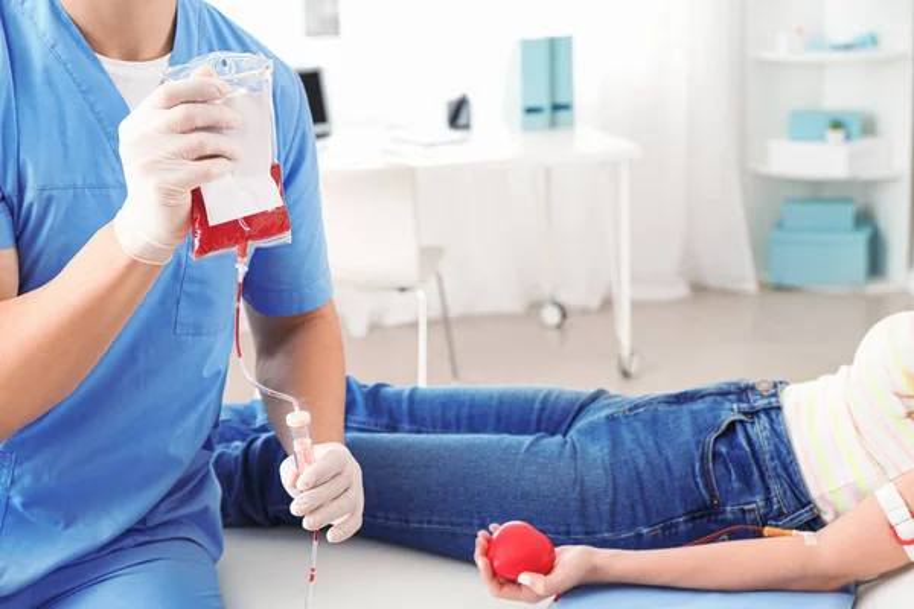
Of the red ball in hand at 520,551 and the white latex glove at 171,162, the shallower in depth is the white latex glove.
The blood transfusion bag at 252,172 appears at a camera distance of 175 cm.
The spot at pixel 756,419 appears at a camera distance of 214 cm.
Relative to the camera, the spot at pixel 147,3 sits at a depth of 185 cm.
